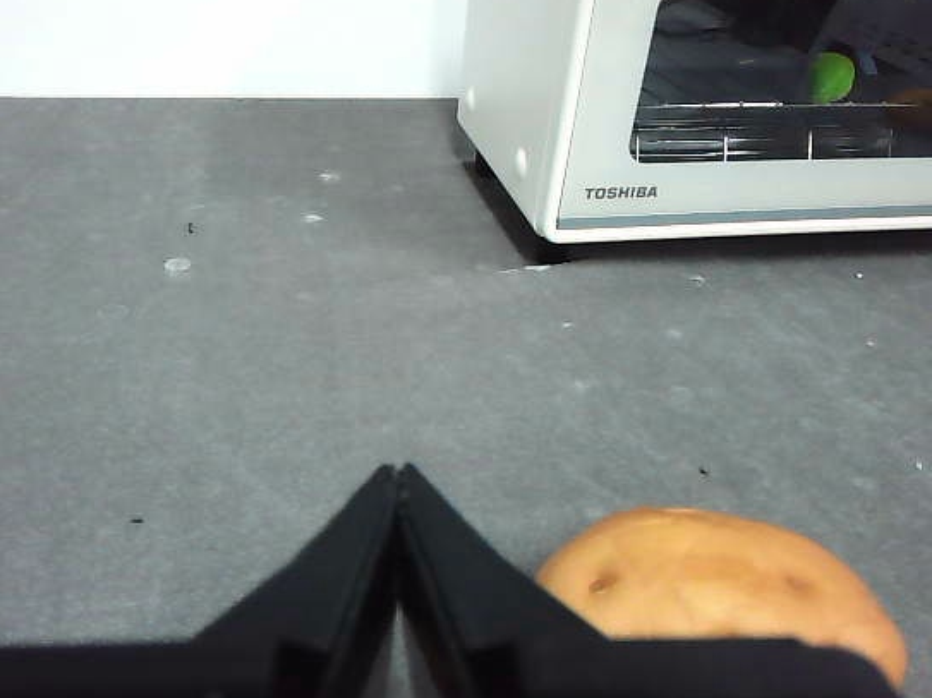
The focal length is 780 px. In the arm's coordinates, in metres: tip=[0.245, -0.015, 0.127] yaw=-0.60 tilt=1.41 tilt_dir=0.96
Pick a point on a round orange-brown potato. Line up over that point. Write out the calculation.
Round orange-brown potato: at (651, 573)
Where the gripper would land: below the image
Error right in the image ~ 0.064 m
Error up in the image ~ 0.046 m
Image right, in the arm's axes = (cos(yaw), sin(yaw)) = (cos(-0.60), sin(-0.60)) = (0.825, -0.565)
Image up, in the arm's axes = (-sin(yaw), cos(yaw)) = (0.565, 0.825)
Move = error right * image right + error up * image up = 0.064 * (0.825, -0.565) + 0.046 * (0.565, 0.825) = (0.079, 0.002) m
Target = tip + move = (0.245, -0.015) + (0.079, 0.002) = (0.324, -0.013) m
Length of the move = sqrt(0.079**2 + 0.002**2) = 0.079 m
Lined up to begin with (within 0.02 m)? 0.079 >= 0.02, so no
